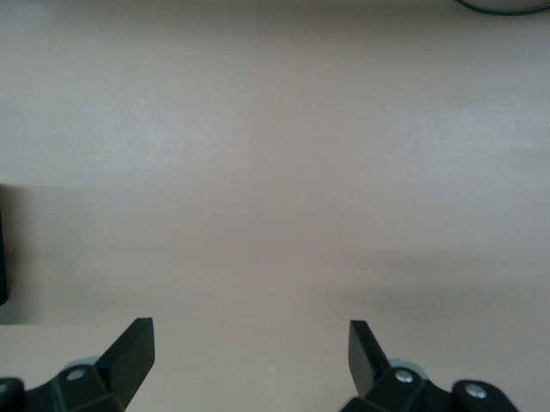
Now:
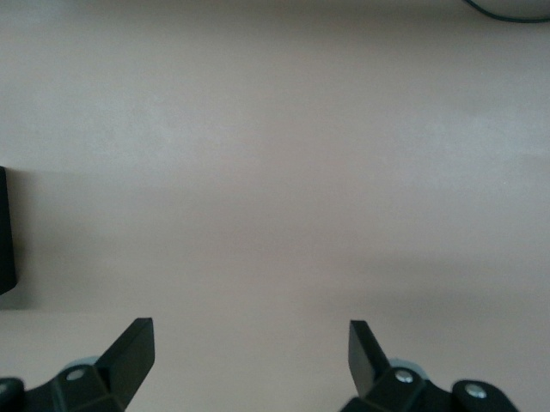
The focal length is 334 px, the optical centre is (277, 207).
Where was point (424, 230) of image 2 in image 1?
[415, 226]
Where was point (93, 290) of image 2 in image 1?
[86, 296]
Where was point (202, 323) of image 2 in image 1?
[196, 325]
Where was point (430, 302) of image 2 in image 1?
[424, 298]
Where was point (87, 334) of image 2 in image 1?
[82, 340]
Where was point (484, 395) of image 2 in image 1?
on the gripper
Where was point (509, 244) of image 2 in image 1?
[500, 237]
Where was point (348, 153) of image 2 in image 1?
[337, 151]
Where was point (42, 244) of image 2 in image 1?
[34, 251]
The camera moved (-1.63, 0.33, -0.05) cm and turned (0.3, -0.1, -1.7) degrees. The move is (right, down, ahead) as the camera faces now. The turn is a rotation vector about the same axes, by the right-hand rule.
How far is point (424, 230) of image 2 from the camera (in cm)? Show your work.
Match in image 1: (415, 226)
Lens distortion: small
With the camera's turn undone = (415, 226) rotated by (-0.3, 0.1, 1.7) degrees = (415, 232)
Shift in x = 415 - 424 = -9 px, too small to triangulate
Depth: about 58.9 cm
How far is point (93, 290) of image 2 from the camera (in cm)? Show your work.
Match in image 1: (86, 296)
Lens distortion: small
With the camera's turn undone = (86, 296) rotated by (-0.3, 0.1, 1.7) degrees = (84, 292)
Shift in x = 84 - 93 = -9 px, too small to triangulate
Depth: about 60.5 cm
